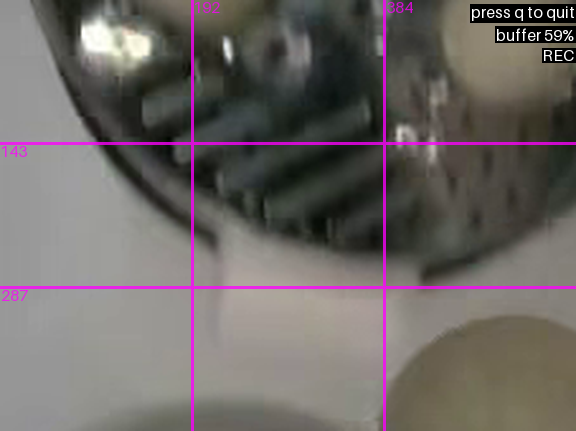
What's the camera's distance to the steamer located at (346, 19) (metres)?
0.437
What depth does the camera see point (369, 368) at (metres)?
0.544
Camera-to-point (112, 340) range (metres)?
0.537
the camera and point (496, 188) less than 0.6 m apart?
yes
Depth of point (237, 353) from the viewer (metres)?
0.541
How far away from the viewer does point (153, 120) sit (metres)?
0.413
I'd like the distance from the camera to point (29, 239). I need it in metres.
0.547
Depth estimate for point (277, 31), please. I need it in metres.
0.432
